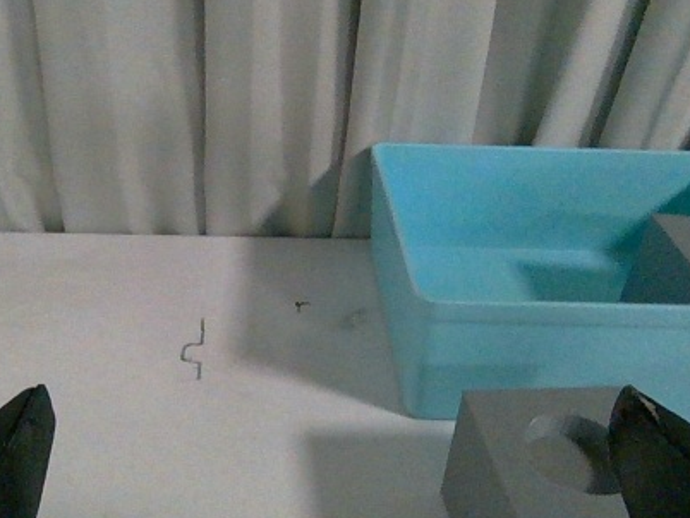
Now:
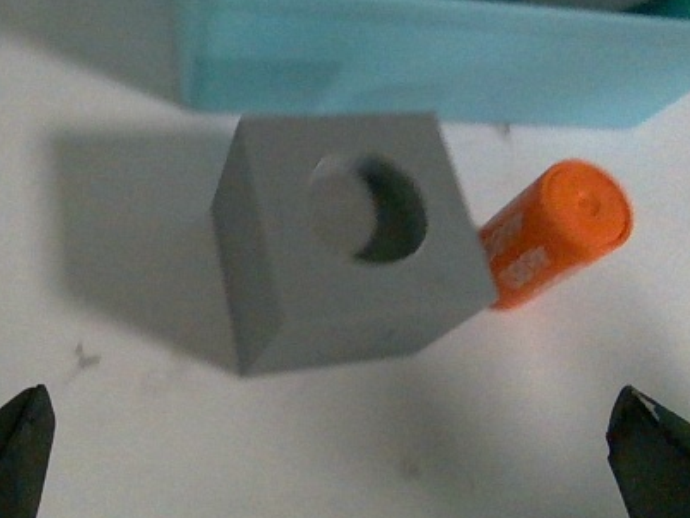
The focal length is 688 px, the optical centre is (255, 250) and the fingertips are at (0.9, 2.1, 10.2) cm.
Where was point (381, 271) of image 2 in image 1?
[609, 500]
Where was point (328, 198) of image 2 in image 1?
[545, 451]
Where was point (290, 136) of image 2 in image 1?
[507, 400]
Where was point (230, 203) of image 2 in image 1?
[460, 464]
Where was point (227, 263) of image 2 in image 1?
out of view
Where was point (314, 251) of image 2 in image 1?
[542, 482]
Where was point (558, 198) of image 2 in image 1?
out of view
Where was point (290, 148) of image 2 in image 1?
[508, 408]
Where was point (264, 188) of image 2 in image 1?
[491, 436]
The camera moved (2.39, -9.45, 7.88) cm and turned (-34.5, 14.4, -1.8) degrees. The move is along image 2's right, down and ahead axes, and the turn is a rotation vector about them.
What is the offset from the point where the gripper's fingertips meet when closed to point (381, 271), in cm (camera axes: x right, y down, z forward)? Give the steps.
Match in image 1: (609, 500)
Lens distortion: small
With the camera's turn undone = (609, 500) rotated by (34.5, -14.4, 1.8) degrees = (400, 74)
Shift in y = 74 - 271 = -197 px
Pixels from centre = 74 - 250 = -176 px
Depth = (focal length * move down - pixels from centre * move ahead) / shift = (688 * (-9.45) - (-176) * 7.88) / (-197) = (-6501.6 - (-1386.88)) / (-197) = -5114.72 / (-197) = 26.0 cm
Right of the camera = (x - centre x) * depth / focal length = (381 - 255) * 26.0 / 688 = 4.8 cm
Down from the camera = (y - centre y) * depth / focal length = (271 - 250) * 26.0 / 688 = 0.8 cm
Offset = (right, down, depth) - fingertips = (4.8, 0.8, 26.0) - (0.9, 2.1, 10.2) = (3.9, -1.3, 15.8) cm
Is that point where the fingertips would close? no
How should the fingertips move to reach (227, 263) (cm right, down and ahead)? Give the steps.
Match in image 1: out of view, so can't triangulate
Estimated depth: about 32.3 cm
Right of the camera = (x - centre x) * depth / focal length = (227 - 255) * 32.3 / 688 = -1.3 cm
Down from the camera = (y - centre y) * depth / focal length = (263 - 250) * 32.3 / 688 = 0.6 cm
Offset = (right, down, depth) - fingertips = (-1.3, 0.6, 32.3) - (0.9, 2.1, 10.2) = (-2.2, -1.5, 22.1) cm
Is that point where the fingertips would close? no
